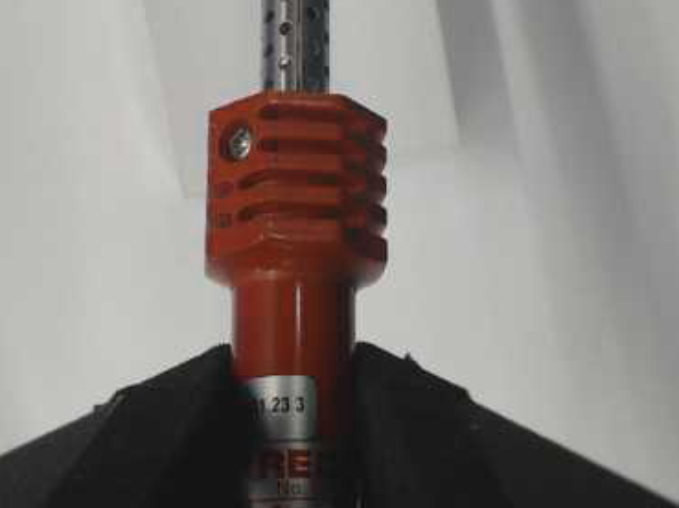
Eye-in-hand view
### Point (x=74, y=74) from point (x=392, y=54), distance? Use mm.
Around 68 millimetres, point to point.

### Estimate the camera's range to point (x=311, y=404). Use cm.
That's 14.5 centimetres.

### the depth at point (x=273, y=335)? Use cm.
Roughly 14.7 centimetres from the viewpoint.

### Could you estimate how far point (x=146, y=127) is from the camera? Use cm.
25.1 centimetres or so.

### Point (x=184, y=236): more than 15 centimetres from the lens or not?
Yep.

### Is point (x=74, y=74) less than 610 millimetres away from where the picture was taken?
Yep.

